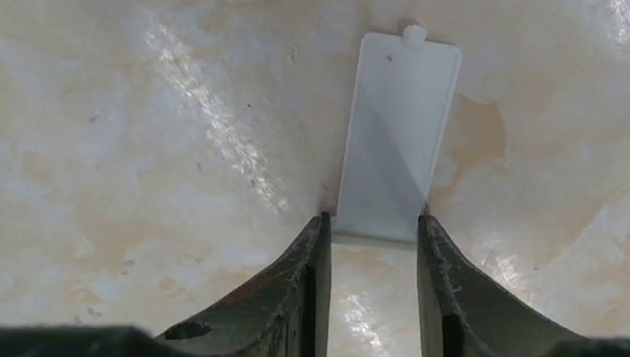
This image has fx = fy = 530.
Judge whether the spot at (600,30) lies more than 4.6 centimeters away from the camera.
Yes.
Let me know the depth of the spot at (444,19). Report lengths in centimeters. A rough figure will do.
About 12 centimeters.
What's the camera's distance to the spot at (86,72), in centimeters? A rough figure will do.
About 14 centimeters.
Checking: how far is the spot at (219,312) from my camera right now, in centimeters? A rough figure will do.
About 8 centimeters.
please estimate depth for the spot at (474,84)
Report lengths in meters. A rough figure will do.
About 0.12 meters.
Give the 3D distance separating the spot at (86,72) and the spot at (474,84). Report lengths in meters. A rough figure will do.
About 0.10 meters.
